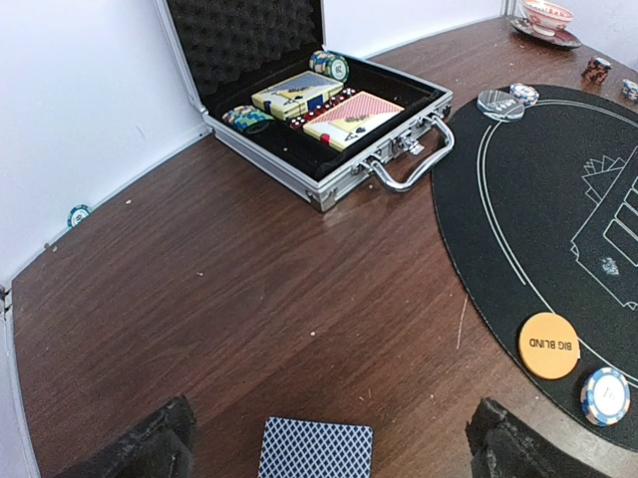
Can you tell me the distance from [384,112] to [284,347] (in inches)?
9.75

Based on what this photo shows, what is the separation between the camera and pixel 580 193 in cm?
26.5

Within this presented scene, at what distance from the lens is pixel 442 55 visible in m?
0.46

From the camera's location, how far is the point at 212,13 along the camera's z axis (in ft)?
0.94

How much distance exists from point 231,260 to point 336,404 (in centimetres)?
14.3

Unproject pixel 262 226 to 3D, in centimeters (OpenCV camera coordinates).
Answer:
(-5.6, -1.9, 28.7)

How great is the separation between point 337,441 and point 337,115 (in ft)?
0.97

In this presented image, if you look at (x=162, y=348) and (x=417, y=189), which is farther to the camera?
(x=417, y=189)

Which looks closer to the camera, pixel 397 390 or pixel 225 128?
pixel 397 390

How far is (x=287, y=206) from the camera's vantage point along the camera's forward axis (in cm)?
29.7

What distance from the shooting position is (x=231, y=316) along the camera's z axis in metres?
0.24

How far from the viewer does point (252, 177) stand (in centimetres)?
32.7

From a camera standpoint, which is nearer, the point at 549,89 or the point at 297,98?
the point at 297,98

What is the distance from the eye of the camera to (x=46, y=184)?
30.6cm

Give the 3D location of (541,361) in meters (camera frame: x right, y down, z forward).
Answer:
(0.144, 0.076, 0.185)

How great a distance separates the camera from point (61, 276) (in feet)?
0.94

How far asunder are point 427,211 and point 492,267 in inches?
2.90
